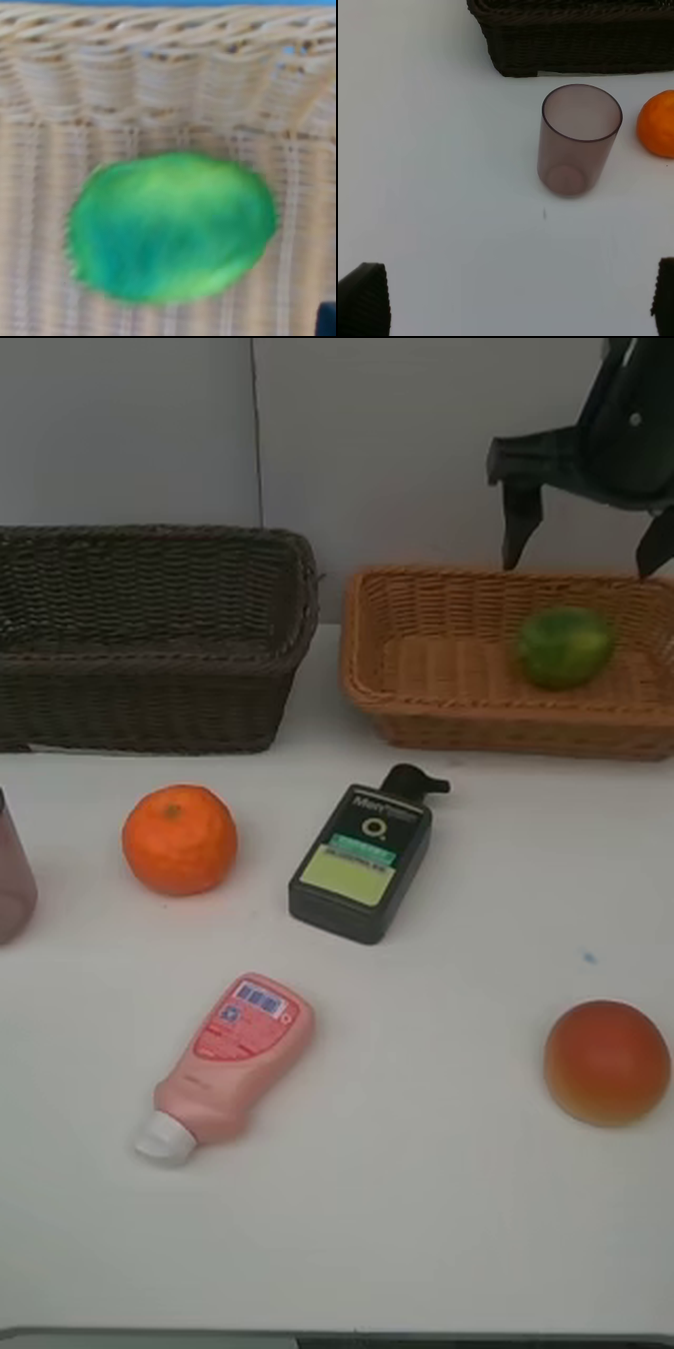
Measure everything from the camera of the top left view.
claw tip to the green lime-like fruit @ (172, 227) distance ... 0.09 m
